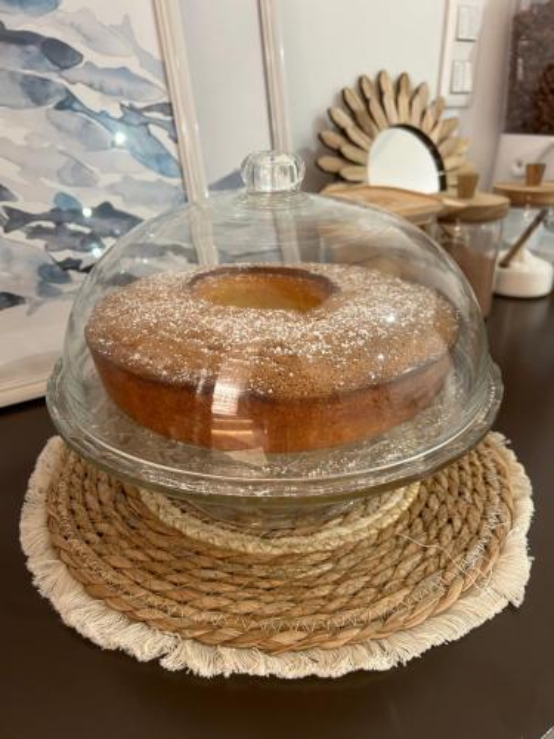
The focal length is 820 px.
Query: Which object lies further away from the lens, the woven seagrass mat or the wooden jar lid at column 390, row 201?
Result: The wooden jar lid, by depth.
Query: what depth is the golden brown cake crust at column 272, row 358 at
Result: I'd estimate 0.564m.
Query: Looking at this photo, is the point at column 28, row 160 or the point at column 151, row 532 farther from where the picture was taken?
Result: The point at column 28, row 160, by depth.
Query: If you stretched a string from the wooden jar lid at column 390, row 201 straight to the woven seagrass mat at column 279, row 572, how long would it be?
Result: They're about 0.523m apart.
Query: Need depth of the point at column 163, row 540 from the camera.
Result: Around 0.622m.
